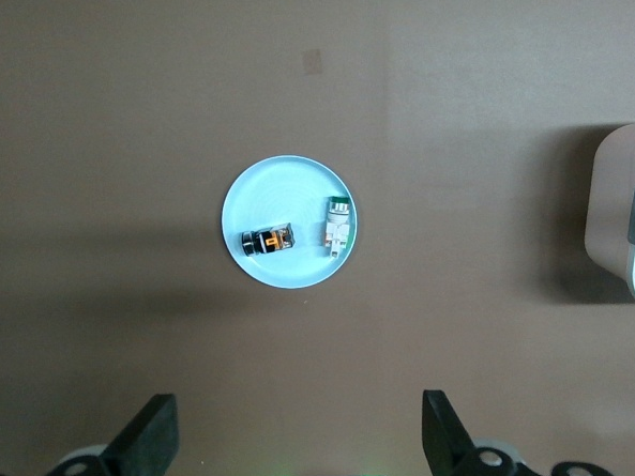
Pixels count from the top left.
Does the point at 268,242 appear closer to the camera than the spot at pixel 84,439 in this picture? Return JSON.
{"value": true}

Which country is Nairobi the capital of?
Kenya

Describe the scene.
A round light blue plate sits on a plain brownish-grey surface, holding two small objects that look like electrical parts. One is black with some orange, and the other is white with a green end. Dark gripper fingers show at the bottom edge, and part of a pale rounded object is visible on the right.

How far does the camera sit from the spot at pixel 388,475 in mm? Return JSON.
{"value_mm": 673}

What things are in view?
A light blue plate, a small black and orange part, a small white and green part, a pale rounded object at the right edge and two dark gripper fingers.

Which is nearer in depth, the spot at pixel 609,203 or the spot at pixel 398,336? Return JSON.
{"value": "spot at pixel 609,203"}

